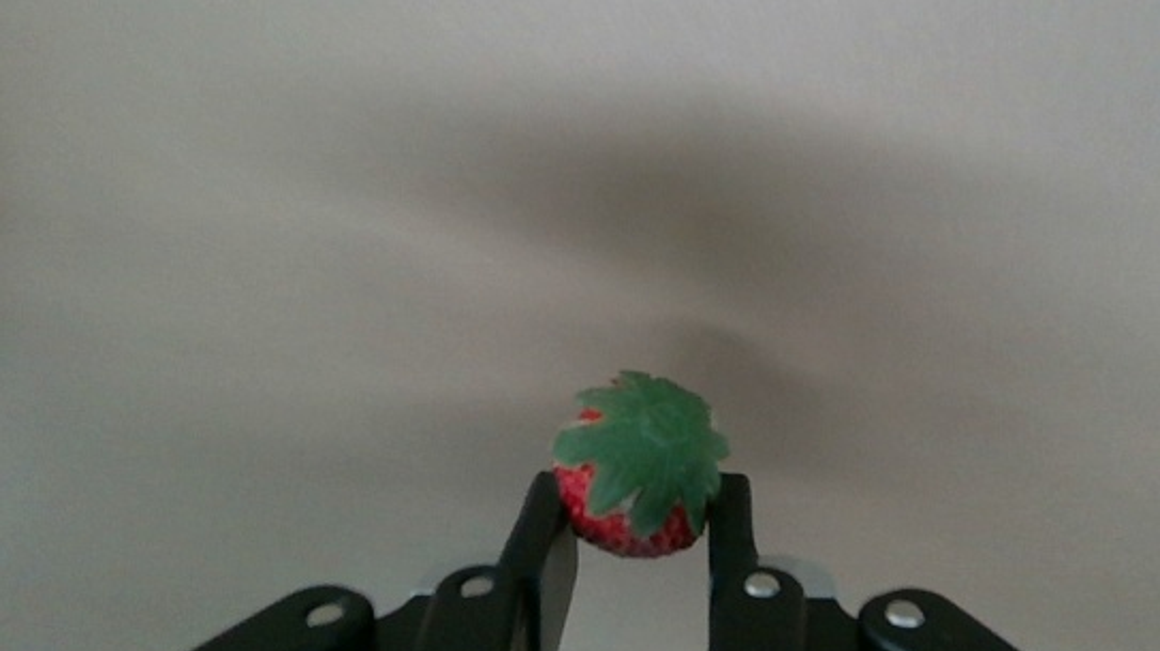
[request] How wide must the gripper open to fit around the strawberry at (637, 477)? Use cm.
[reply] 3
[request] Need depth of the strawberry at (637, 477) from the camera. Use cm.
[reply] 14
